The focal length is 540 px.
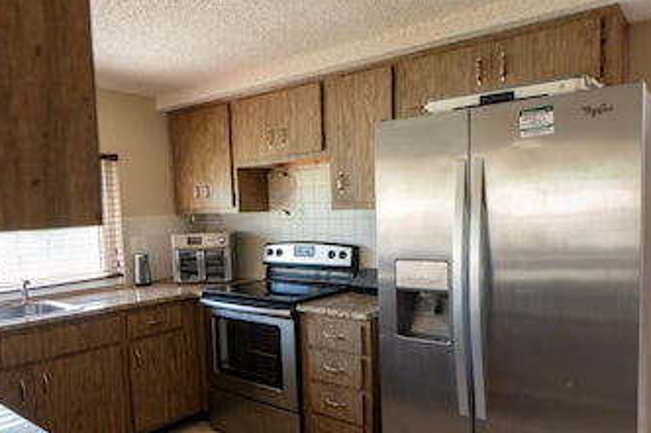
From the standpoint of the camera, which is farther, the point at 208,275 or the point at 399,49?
the point at 208,275

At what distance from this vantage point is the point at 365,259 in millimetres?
3386

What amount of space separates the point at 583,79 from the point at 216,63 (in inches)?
77.4

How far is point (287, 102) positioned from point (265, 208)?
816mm

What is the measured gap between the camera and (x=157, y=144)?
3925 mm

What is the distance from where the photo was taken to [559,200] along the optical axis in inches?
75.0

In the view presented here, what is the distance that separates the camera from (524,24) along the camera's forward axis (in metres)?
2.41

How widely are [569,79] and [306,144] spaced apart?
4.86ft

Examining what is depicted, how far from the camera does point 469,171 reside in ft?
6.78

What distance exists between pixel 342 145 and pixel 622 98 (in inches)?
59.1

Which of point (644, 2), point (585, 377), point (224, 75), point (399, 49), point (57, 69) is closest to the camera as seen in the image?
point (57, 69)

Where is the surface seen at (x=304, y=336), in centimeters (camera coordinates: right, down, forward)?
(-12, 65, 284)

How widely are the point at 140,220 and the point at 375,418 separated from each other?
7.15ft

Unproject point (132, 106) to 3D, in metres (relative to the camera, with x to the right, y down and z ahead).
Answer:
(-1.36, -0.75, 3.76)

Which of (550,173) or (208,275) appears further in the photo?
(208,275)

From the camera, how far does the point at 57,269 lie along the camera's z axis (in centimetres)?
339

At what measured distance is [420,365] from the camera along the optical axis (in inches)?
86.8

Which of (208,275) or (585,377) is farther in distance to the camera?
(208,275)

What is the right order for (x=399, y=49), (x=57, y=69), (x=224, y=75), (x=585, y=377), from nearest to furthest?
(x=57, y=69) < (x=585, y=377) < (x=399, y=49) < (x=224, y=75)

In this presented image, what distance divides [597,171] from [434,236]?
0.60 metres

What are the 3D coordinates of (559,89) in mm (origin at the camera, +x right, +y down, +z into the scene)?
(801, -430, 1980)

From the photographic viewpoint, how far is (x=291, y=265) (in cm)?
355

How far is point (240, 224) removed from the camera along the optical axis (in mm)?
3962
